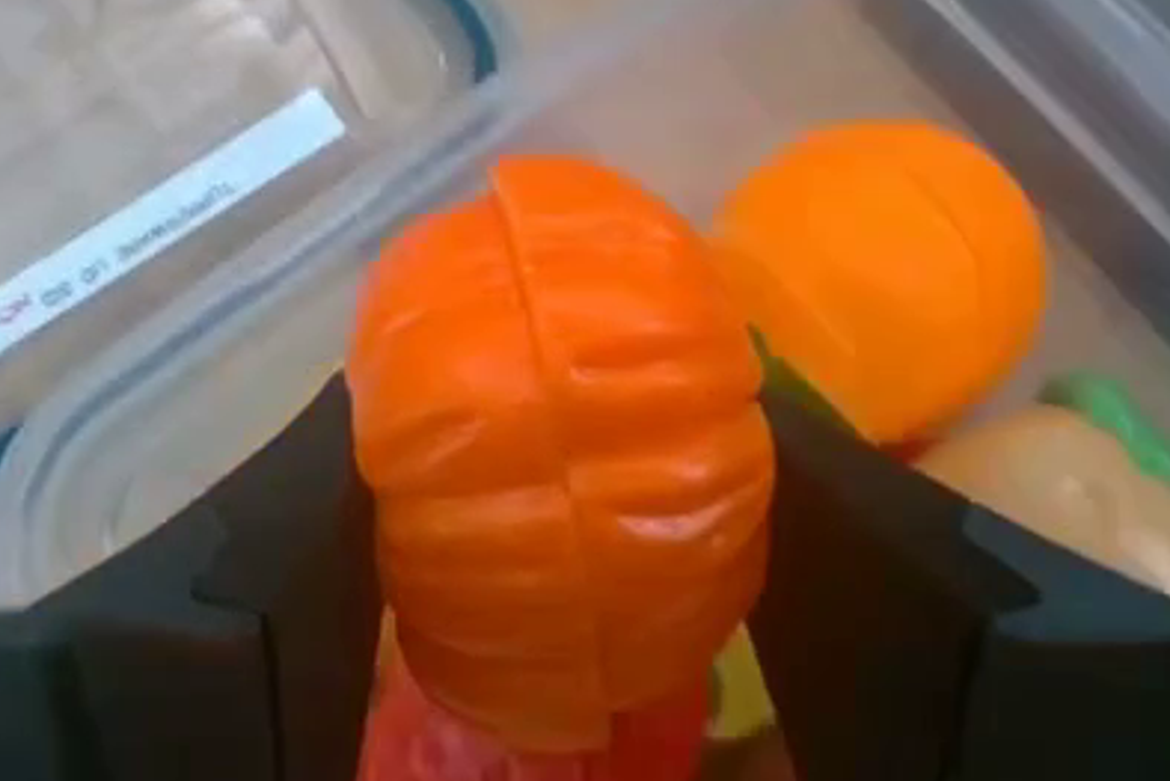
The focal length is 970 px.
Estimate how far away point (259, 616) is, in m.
0.057
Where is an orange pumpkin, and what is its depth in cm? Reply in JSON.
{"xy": [565, 440], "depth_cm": 8.2}
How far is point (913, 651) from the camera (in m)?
0.068
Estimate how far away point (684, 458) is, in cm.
8.3
